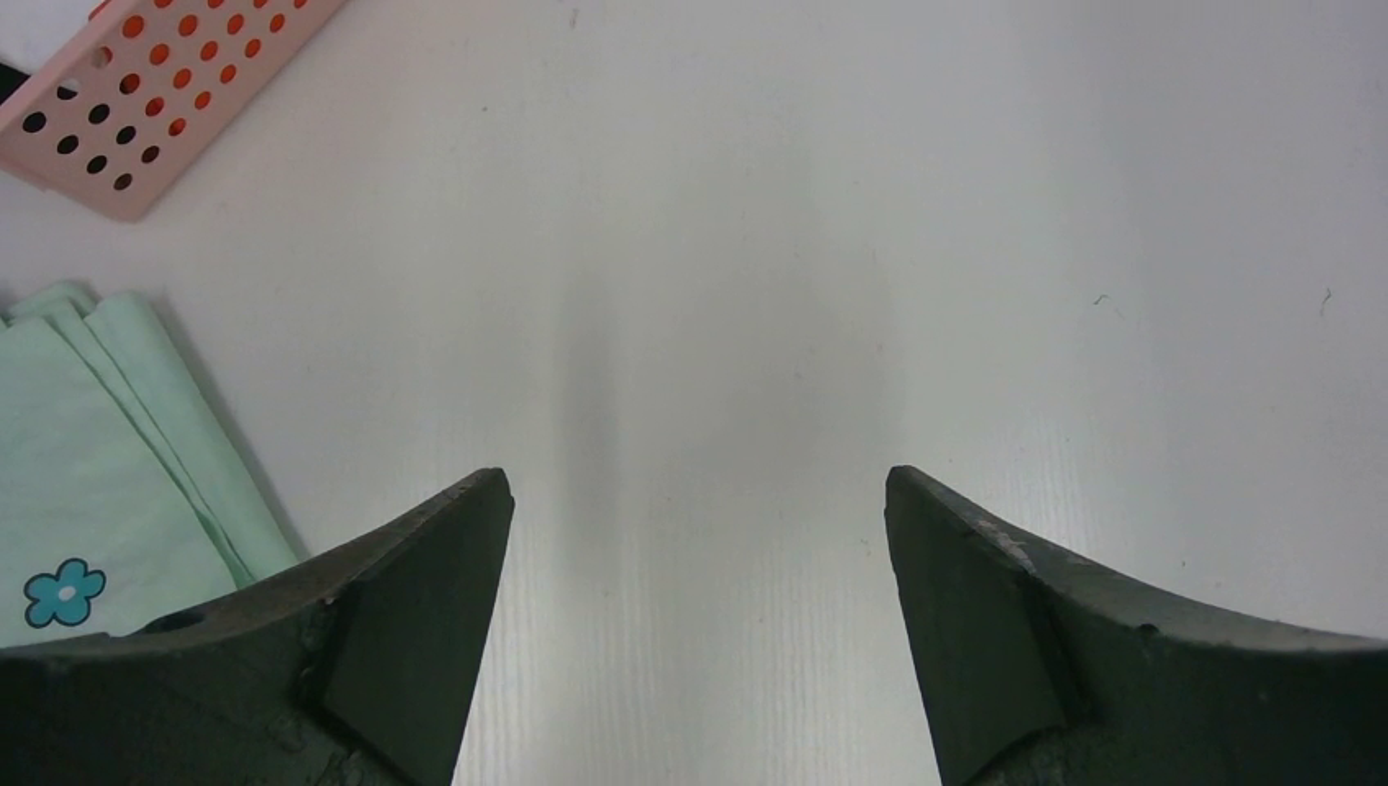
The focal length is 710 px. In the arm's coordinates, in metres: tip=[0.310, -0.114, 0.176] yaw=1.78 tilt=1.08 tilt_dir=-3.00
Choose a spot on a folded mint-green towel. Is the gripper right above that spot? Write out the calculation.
Folded mint-green towel: at (99, 492)
Where the gripper would land: (648, 509)
Error right in the picture ≈ -0.209 m
Error up in the picture ≈ 0.006 m
Picture right, in the arm's axes = (cos(yaw), sin(yaw)) = (cos(1.78), sin(1.78)) = (-0.208, 0.978)
Picture up, in the arm's axes = (-sin(yaw), cos(yaw)) = (-0.978, -0.208)
Move = error right × picture right + error up × picture up = -0.209 × (-0.208, 0.978) + 0.006 × (-0.978, -0.208) = (0.038, -0.206) m
Goal = tip + move = (0.310, -0.114) + (0.038, -0.206) = (0.348, -0.320) m
Length of the move = √(0.038² + (-0.206)²) = 0.209 m
Lined up (within 0.02 m)? 0.209 ≥ 0.02, so no
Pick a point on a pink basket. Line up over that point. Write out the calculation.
Pink basket: at (148, 81)
Where the gripper would land: (648, 509)
Error right in the picture ≈ -0.188 m
Error up in the picture ≈ 0.151 m
Picture right, in the arm's axes = (cos(yaw), sin(yaw)) = (cos(1.78), sin(1.78)) = (-0.208, 0.978)
Picture up, in the arm's axes = (-sin(yaw), cos(yaw)) = (-0.978, -0.208)
Move = error right × picture right + error up × picture up = -0.188 × (-0.208, 0.978) + 0.151 × (-0.978, -0.208) = (-0.109, -0.215) m
Goal = tip + move = (0.310, -0.114) + (-0.109, -0.215) = (0.201, -0.329) m
Length of the move = √((-0.109)² + (-0.215)²) = 0.241 m
Lined up before moving (within 0.02 m)? 0.241 ≥ 0.02, so no
